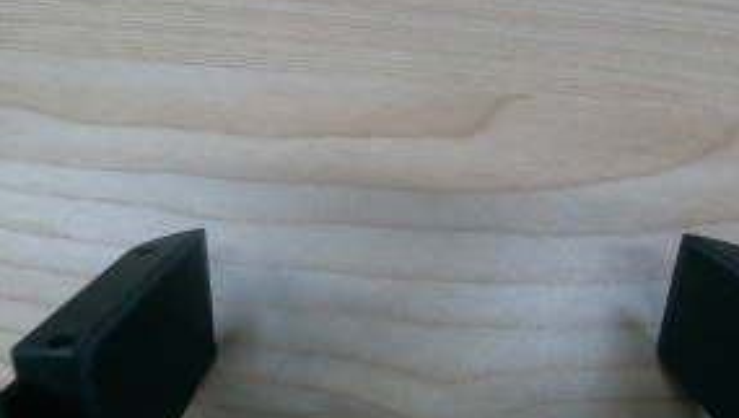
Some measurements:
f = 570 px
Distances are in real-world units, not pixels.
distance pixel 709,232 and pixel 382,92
Approx. 8.4 cm
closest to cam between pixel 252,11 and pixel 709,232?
Pixel 709,232
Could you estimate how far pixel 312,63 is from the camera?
Approx. 15.2 cm
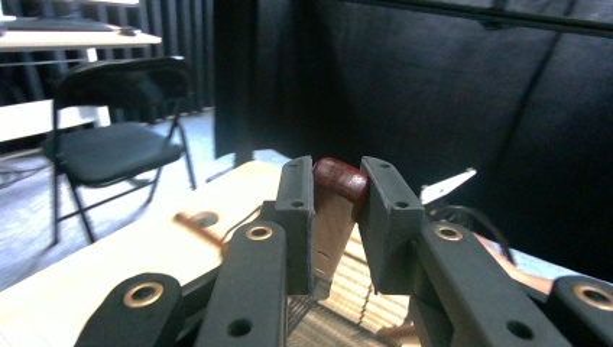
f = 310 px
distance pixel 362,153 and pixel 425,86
Approx. 41.2 cm
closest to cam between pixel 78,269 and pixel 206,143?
Pixel 78,269
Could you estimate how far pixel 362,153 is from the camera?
Approx. 150.2 cm
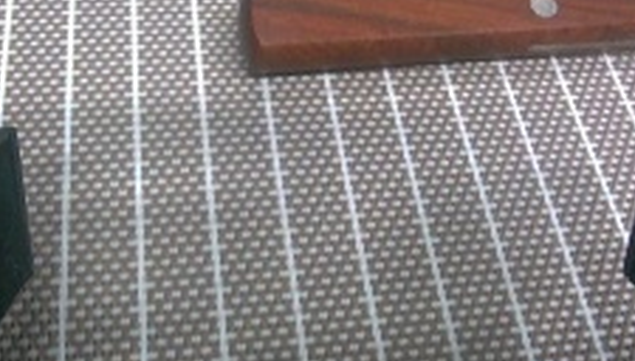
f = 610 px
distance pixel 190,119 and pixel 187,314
Approx. 3.7 cm
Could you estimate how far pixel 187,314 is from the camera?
Approx. 10.1 cm
